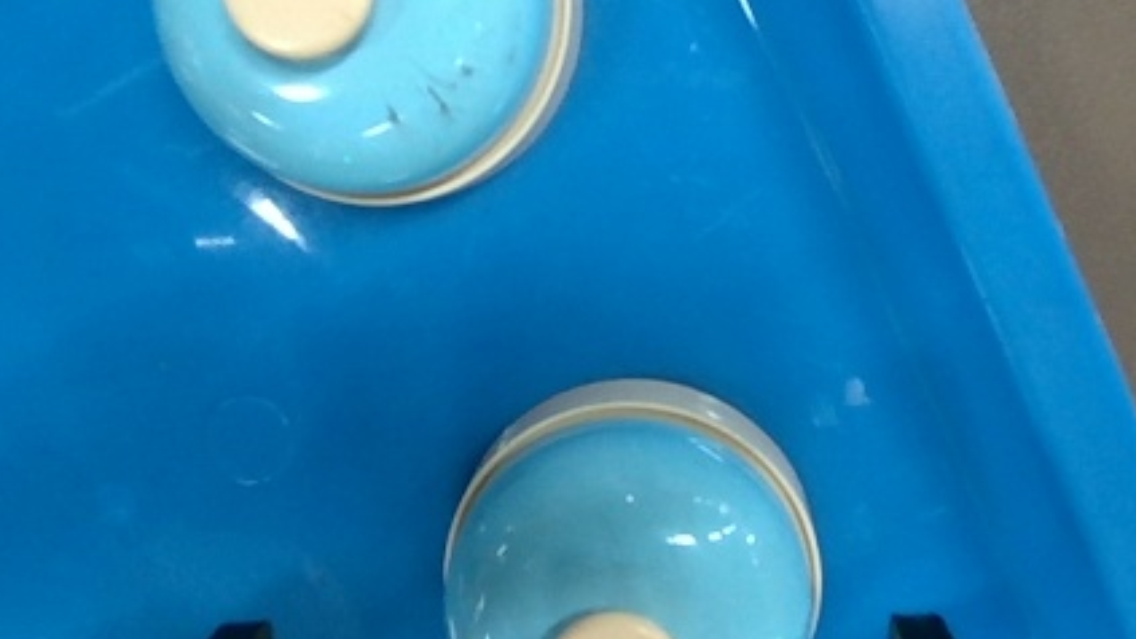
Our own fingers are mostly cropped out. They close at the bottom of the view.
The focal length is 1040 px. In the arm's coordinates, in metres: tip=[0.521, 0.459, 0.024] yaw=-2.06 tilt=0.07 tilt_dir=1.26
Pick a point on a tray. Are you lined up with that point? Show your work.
Tray: at (122, 396)
Where the gripper would land: (581, 637)
Error right in the picture ≈ -0.086 m
Error up in the picture ≈ 0.032 m
Picture right, in the arm's axes = (cos(yaw), sin(yaw)) = (cos(-2.06), sin(-2.06)) = (-0.470, -0.883)
Picture up, in the arm's axes = (-sin(yaw), cos(yaw)) = (0.883, -0.470)
Move = error right * picture right + error up * picture up = -0.086 * (-0.470, -0.883) + 0.032 * (0.883, -0.470) = (0.069, 0.061) m
New position = tip + move = (0.521, 0.459) + (0.069, 0.061) = (0.590, 0.520) m
Distance to move = sqrt(0.069^2 + 0.061^2) = 0.092 m
Lined up (within 0.02 m)? 0.092 >= 0.02, so no
